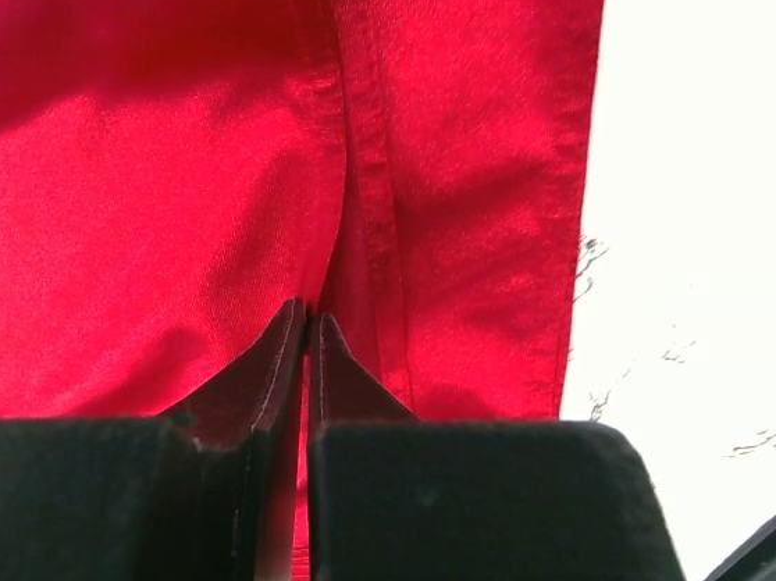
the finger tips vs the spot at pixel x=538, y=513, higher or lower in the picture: higher
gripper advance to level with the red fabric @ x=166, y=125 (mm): 35
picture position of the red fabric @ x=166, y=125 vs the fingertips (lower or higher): higher
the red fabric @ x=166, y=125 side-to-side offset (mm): left: 37
